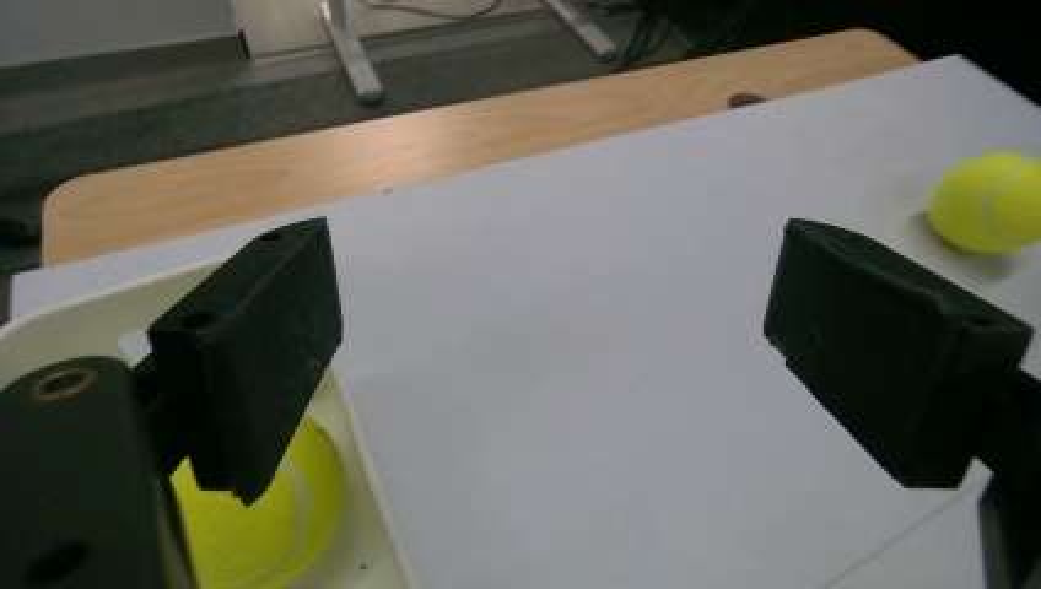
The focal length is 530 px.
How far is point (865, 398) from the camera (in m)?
0.077
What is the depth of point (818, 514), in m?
0.252
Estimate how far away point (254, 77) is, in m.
1.532
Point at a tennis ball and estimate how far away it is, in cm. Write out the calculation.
Pixel: (985, 209)
Edges: (984, 155), (984, 251)
Size in pixels = 251 - 155 = 96 px
Actual size ~ 6.2 cm
Depth = focal length * actual size / size in pixels = 530 * 6.2 / 96 = 34.2 cm
